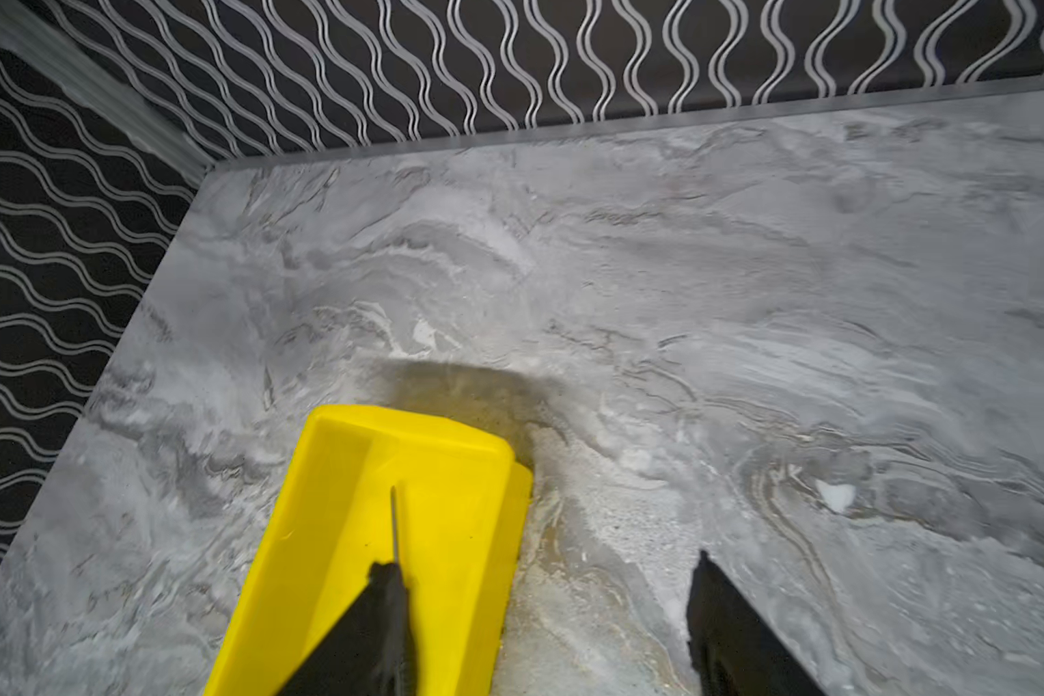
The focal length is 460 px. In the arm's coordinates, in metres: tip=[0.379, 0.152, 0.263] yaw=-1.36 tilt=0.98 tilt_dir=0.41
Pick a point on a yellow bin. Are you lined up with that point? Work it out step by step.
Yellow bin: pixel (462, 485)
Going straight down, the gripper lands at: (662, 593)
Offset right in the picture ≈ -0.155 m
Offset up in the picture ≈ 0.073 m
Picture right, in the arm's axes = (cos(yaw), sin(yaw)) = (cos(-1.36), sin(-1.36)) = (0.209, -0.978)
Picture up, in the arm's axes = (-sin(yaw), cos(yaw)) = (0.978, 0.209)
Move = offset right * picture right + offset up * picture up = -0.155 * (0.209, -0.978) + 0.073 * (0.978, 0.209) = (0.039, 0.167) m
New position = tip + move = (0.379, 0.152) + (0.039, 0.167) = (0.418, 0.319) m
Distance to move = sqrt(0.039^2 + 0.167^2) = 0.171 m
Lined up (within 0.02 m)? 0.171 >= 0.02, so no
